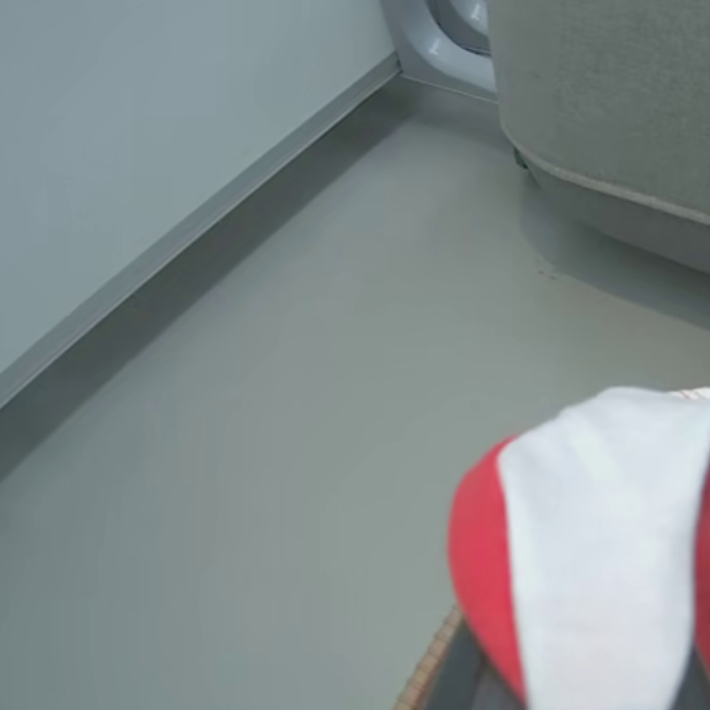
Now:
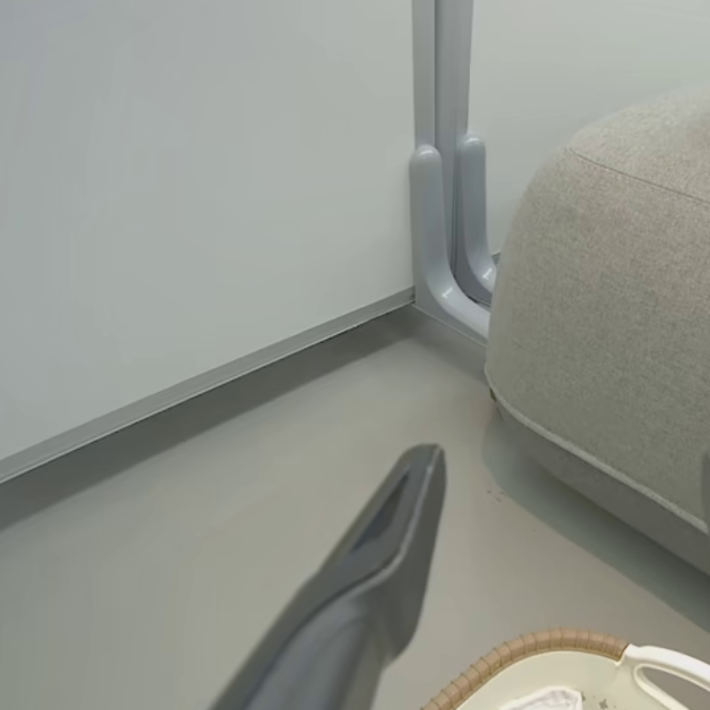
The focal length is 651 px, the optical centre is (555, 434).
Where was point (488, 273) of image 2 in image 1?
[478, 11]
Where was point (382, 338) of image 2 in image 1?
[378, 127]
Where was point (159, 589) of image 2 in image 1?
[232, 443]
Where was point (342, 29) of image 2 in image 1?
out of view
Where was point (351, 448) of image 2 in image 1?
[382, 256]
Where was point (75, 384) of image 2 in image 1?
[69, 253]
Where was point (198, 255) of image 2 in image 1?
[139, 65]
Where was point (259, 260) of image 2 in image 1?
[210, 56]
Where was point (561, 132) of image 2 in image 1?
out of view
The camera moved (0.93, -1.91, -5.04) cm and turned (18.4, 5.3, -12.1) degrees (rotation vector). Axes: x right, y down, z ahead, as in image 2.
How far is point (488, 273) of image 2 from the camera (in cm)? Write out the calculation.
Same point in image 1: (478, 11)
Lens distortion: too large to triangulate
Depth ≈ 74.7 cm
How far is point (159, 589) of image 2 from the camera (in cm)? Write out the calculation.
Same point in image 1: (232, 443)
Lens distortion: too large to triangulate
Depth ≈ 45.7 cm
